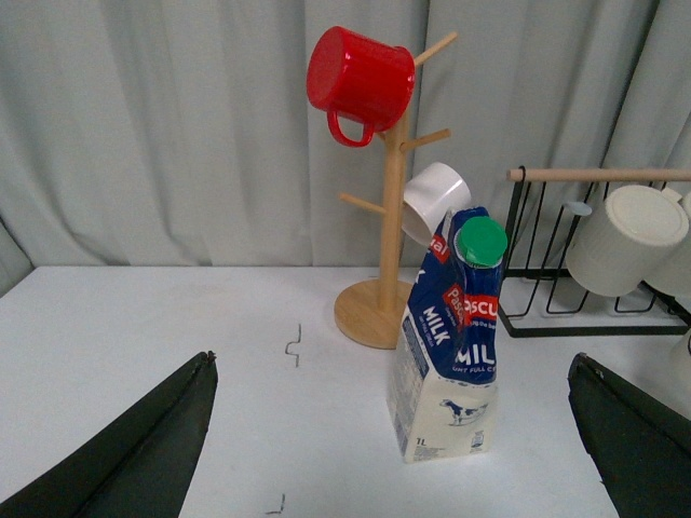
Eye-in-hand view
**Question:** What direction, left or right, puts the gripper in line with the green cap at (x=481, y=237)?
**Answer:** right

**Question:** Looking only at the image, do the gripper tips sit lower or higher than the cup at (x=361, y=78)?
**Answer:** lower

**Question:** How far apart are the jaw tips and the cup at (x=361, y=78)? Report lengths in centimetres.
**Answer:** 28.0

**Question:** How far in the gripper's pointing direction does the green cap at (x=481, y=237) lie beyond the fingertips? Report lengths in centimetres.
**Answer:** 16.0

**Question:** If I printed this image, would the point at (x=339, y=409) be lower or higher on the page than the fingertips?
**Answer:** lower

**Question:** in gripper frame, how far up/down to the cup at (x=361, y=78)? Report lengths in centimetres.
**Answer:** 2.9 up

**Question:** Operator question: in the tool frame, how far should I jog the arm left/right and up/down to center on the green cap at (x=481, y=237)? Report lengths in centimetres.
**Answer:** 7.5 to the right and 4.8 down

